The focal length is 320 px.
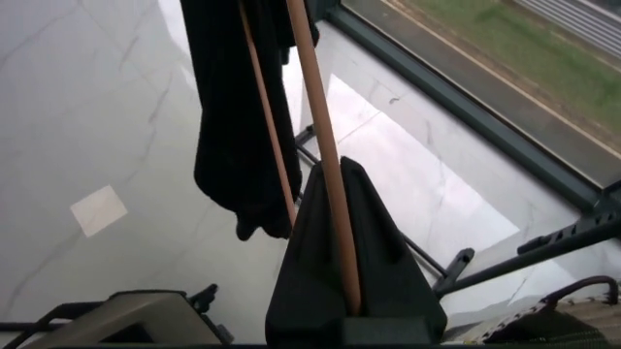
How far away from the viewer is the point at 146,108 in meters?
1.274

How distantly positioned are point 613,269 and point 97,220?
178.1cm

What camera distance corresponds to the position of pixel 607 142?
105.6 cm

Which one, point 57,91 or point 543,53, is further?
point 57,91

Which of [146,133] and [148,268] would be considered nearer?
[148,268]

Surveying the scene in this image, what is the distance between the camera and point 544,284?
1042mm

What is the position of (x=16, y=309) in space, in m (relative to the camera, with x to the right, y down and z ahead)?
(-0.836, 0.390, 0.884)

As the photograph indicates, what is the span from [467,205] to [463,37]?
65.8 centimetres

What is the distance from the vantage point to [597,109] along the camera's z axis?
102.5 centimetres

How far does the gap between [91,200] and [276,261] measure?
667 mm

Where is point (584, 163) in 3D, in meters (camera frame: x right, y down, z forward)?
(1.027, -0.039, 1.146)

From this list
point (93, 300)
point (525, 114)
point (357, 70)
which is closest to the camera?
point (93, 300)

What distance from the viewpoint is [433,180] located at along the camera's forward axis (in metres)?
1.201

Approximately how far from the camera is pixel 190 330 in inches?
27.49

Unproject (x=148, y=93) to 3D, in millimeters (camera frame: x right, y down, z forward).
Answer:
(-671, -339, 1310)

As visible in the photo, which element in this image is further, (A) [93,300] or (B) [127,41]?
(B) [127,41]

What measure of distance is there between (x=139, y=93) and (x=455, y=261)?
1386mm

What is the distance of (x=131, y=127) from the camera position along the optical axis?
1224 millimetres

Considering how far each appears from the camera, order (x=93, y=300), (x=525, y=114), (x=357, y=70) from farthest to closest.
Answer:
1. (x=357, y=70)
2. (x=525, y=114)
3. (x=93, y=300)

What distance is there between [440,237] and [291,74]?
919mm

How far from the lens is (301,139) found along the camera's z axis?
1.221m

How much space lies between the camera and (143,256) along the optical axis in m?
0.995

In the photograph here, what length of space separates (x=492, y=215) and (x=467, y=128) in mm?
391
